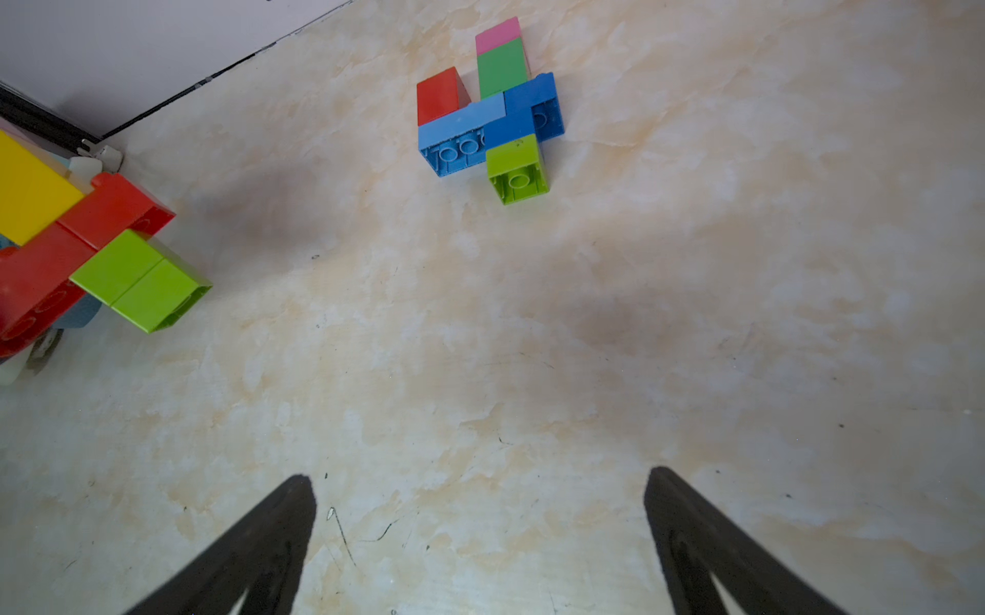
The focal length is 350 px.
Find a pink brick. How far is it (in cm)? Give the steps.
Position in the image: (504, 33)
Opposite edges: (476, 45), (519, 25)
Size in pixels = sqrt((519 - 476)^2 + (45 - 25)^2) = 47 px
Physical size ≈ 3.2 cm
Depth = focal length * physical size / size in pixels = 350 * 3.2 / 47 = 23.8 cm
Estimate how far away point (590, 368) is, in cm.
18.7
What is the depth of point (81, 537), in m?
0.305
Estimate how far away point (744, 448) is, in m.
0.154
